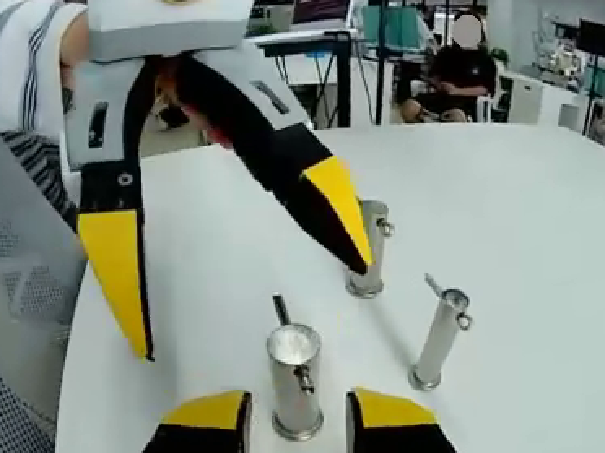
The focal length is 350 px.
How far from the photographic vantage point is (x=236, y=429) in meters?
0.082

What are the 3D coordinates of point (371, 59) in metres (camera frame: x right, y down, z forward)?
(0.427, -1.010, 1.875)

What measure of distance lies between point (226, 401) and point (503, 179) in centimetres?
46.1

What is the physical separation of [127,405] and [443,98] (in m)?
2.482

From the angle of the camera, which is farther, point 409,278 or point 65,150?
point 409,278

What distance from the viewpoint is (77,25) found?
143mm

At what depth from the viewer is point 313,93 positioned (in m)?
2.212

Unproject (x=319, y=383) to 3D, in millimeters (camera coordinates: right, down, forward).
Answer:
(10, 86, 174)

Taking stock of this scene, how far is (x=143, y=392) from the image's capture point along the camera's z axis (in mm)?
164

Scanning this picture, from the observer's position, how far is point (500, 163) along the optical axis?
0.474 metres

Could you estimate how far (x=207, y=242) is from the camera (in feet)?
0.971

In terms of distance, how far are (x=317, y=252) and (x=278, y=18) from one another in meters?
5.872

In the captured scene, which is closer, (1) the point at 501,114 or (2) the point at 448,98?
(2) the point at 448,98

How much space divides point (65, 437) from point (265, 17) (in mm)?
6070

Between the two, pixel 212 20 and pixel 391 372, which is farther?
pixel 391 372

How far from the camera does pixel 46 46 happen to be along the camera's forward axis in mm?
145

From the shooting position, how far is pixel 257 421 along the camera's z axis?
0.502 ft

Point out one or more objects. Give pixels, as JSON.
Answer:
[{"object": "table", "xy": [584, 267]}]
